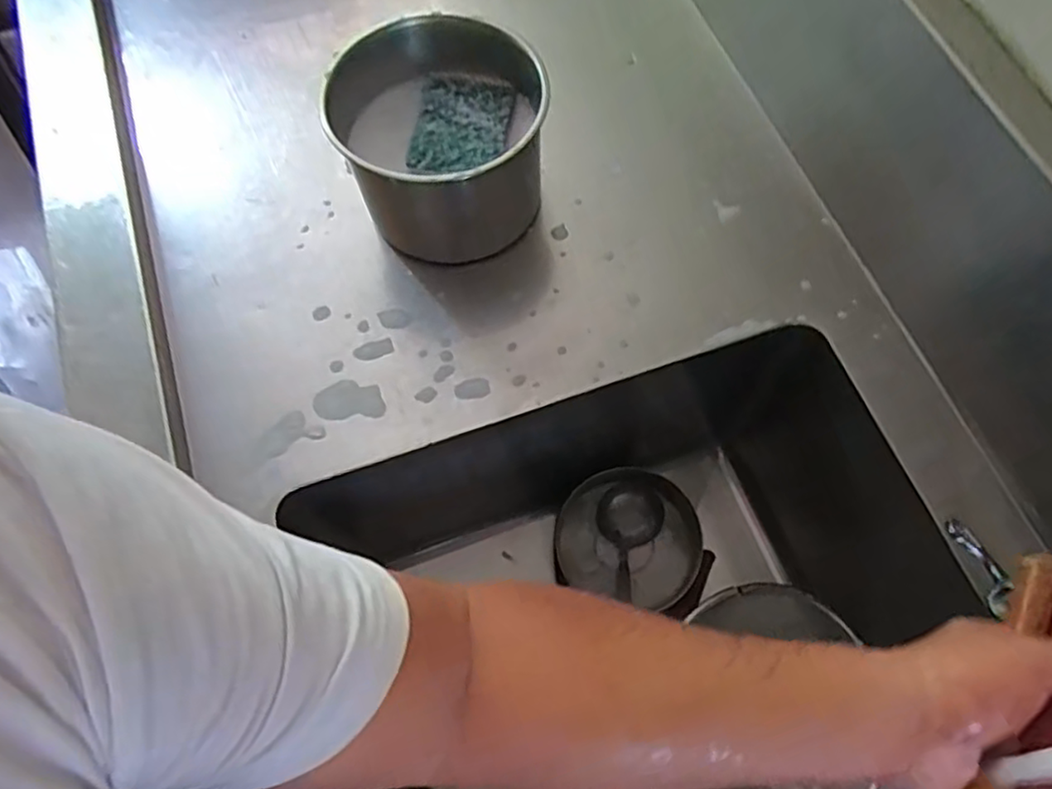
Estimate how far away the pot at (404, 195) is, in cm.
57.2
